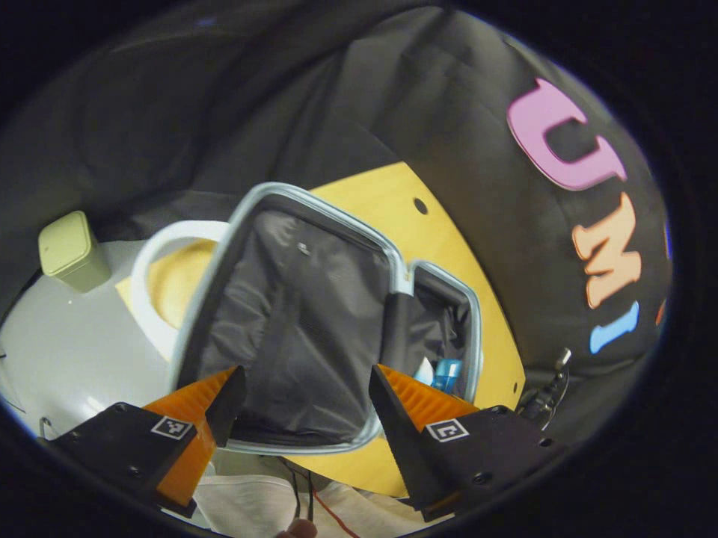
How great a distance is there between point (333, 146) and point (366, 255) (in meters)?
0.594

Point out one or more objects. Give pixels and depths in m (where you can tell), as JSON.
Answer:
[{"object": "pale green bin", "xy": [72, 252]}, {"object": "yellow table", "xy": [433, 232], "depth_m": 0.590}, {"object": "blue bottle", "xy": [447, 372], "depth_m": 0.371}, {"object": "suitcase", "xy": [313, 314], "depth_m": 0.248}]

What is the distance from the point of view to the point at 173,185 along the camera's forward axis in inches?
19.40

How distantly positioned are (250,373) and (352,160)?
0.766 meters

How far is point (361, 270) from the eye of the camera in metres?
0.312

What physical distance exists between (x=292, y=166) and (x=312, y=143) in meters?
0.136

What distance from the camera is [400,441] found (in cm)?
8.2

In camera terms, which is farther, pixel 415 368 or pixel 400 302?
pixel 415 368

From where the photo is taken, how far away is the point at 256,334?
0.203 m

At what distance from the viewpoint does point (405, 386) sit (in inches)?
4.54

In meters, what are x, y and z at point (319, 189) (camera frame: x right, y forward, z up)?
(-0.065, 0.398, 0.160)

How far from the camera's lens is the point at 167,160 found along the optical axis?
0.393m

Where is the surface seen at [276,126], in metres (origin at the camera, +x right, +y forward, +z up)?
(-0.227, 0.584, 0.504)

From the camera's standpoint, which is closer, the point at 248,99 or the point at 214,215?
the point at 248,99

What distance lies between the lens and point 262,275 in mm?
229

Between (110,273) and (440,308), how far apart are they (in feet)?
3.216

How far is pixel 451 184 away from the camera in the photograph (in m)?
0.632

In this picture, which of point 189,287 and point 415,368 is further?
point 415,368
